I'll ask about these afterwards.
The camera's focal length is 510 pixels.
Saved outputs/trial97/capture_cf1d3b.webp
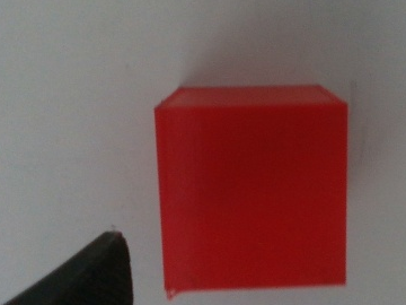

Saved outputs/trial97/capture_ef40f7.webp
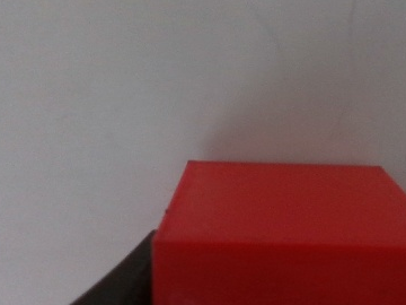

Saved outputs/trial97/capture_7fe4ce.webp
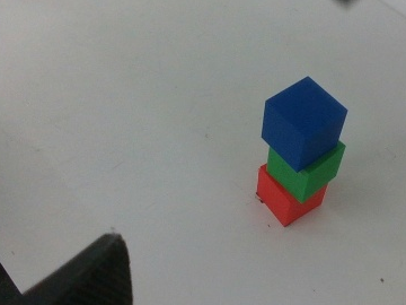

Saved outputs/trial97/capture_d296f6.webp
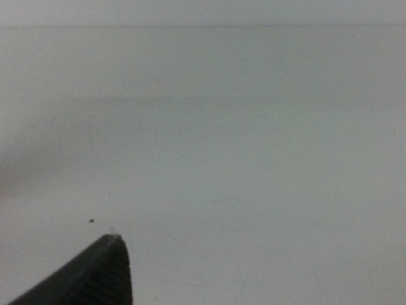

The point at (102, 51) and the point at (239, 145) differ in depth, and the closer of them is the point at (239, 145).
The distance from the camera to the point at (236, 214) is 35 cm.
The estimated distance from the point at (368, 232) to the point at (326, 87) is 20 cm.
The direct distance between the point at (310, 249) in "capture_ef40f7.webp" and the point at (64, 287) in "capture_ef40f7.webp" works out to 8 cm.
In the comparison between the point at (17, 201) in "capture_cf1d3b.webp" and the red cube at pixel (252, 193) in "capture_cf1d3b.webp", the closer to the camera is the red cube at pixel (252, 193) in "capture_cf1d3b.webp".
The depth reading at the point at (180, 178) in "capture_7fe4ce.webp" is 55 cm.
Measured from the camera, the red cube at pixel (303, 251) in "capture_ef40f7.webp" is 8 cm away.
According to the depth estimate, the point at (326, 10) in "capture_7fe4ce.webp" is 73 cm from the camera.
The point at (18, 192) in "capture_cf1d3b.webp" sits 18 cm from the camera.
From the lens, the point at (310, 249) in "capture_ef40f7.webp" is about 8 cm away.
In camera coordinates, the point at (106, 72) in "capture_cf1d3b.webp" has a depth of 17 cm.
